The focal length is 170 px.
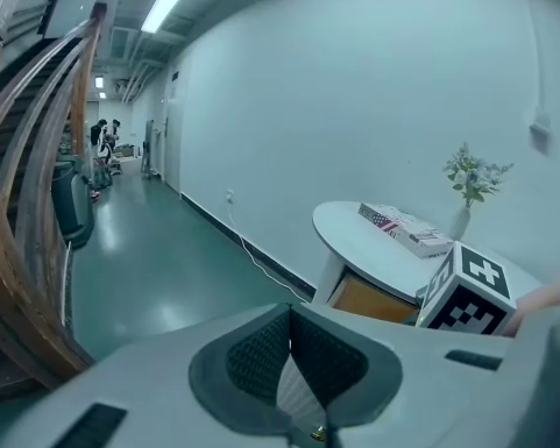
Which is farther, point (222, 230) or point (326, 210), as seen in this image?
point (222, 230)

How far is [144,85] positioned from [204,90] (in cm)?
348.4

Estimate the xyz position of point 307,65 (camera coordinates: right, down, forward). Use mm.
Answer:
(152, -905, 788)

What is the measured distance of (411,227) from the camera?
1.294 feet

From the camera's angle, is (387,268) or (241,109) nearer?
(387,268)

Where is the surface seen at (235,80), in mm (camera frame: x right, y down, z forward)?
(-371, -1168, 1177)

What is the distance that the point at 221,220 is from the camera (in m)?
1.683

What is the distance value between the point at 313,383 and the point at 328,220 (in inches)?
15.22

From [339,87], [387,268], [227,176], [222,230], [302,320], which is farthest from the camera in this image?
[222,230]

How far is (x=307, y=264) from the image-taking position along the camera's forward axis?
1110 millimetres

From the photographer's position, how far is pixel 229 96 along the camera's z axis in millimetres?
1253

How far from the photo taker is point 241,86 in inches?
45.26

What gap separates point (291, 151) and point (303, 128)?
15.2 centimetres

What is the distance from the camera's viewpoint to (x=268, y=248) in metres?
1.325

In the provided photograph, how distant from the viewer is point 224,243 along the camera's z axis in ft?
5.137

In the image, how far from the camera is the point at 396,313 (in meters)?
0.369

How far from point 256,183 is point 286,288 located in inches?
30.89

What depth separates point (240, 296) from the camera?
1084mm

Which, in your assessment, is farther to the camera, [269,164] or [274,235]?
[274,235]

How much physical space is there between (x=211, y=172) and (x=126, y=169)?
3.223m

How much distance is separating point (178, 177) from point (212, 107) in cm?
124.3

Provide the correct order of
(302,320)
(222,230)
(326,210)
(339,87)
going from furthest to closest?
(222,230)
(339,87)
(326,210)
(302,320)

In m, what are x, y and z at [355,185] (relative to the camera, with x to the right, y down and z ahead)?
(0.370, -0.188, 0.806)
